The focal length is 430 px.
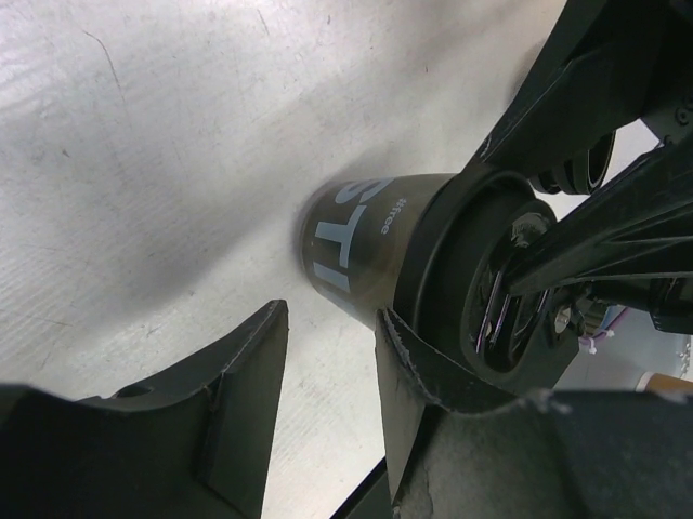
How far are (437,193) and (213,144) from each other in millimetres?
101

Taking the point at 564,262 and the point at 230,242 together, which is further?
the point at 230,242

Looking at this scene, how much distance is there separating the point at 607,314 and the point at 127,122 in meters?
0.533

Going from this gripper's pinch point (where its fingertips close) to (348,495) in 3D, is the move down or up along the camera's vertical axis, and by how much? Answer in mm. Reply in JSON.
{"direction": "down", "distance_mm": 143}

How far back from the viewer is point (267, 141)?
0.199 metres

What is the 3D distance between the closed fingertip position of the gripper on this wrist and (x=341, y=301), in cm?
3.7

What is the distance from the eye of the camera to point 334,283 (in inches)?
7.29

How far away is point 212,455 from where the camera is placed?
0.070m

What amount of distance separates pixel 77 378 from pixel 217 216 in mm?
88

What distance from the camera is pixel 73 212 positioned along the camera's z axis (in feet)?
0.519

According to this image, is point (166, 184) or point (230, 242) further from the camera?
point (230, 242)

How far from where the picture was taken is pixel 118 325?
0.177 meters

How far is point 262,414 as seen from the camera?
11.0 centimetres

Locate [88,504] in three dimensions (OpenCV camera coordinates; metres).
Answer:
(-0.026, 0.024, 0.043)

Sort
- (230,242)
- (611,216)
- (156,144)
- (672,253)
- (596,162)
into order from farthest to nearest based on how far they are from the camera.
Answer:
(596,162)
(230,242)
(156,144)
(672,253)
(611,216)

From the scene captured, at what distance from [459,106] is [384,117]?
2.55 inches

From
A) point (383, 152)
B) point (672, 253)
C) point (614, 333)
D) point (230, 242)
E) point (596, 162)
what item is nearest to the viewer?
point (672, 253)

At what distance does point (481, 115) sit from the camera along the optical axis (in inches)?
11.28

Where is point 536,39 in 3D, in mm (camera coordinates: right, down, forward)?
(139, -163, 305)

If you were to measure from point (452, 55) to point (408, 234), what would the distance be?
17.1 centimetres

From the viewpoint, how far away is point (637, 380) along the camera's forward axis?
64.2cm

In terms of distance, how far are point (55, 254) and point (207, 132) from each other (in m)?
0.076

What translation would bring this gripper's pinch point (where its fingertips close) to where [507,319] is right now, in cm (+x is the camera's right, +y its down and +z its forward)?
(6.8, 0.4, 1.4)

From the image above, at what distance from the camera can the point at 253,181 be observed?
0.199 meters

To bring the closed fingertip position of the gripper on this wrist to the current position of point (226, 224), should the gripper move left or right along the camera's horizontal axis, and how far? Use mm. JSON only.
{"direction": "left", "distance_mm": 49}

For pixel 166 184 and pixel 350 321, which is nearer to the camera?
pixel 166 184

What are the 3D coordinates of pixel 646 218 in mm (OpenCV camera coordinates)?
(89, -13, 124)
